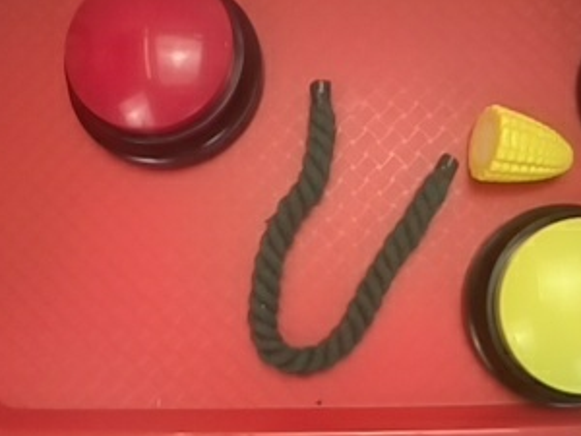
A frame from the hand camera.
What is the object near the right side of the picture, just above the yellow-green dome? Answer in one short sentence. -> It is a yellow piece of corn on the cob, which looks like a toy.
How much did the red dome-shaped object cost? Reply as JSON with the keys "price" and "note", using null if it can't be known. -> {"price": null, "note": "The photo does not show what it cost."}
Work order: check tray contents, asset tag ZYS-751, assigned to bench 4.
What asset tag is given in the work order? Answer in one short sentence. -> The asset tag is ZYS-751.
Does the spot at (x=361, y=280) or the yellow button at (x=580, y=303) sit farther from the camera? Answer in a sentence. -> The spot at (x=361, y=280) lies farther out.
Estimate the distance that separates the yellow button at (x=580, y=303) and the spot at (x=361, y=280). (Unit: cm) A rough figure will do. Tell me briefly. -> roughly 9 cm
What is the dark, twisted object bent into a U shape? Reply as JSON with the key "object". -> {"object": "a short piece of rope"}
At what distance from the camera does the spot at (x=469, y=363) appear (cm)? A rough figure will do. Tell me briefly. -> Estimated at 28 cm.
